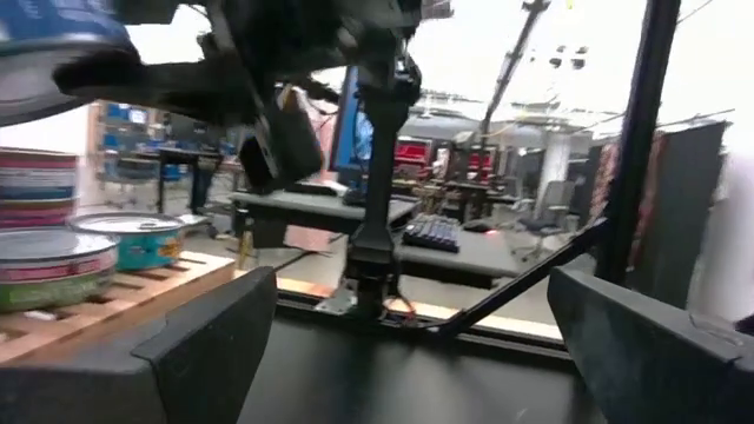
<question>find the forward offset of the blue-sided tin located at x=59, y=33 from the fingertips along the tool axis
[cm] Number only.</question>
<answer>6.9</answer>
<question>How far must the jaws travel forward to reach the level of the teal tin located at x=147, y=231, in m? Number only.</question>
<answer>0.195</answer>
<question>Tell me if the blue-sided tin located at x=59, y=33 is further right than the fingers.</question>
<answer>No.</answer>
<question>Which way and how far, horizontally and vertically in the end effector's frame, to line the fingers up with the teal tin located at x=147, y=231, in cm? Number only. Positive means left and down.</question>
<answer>20.5, 6.5</answer>
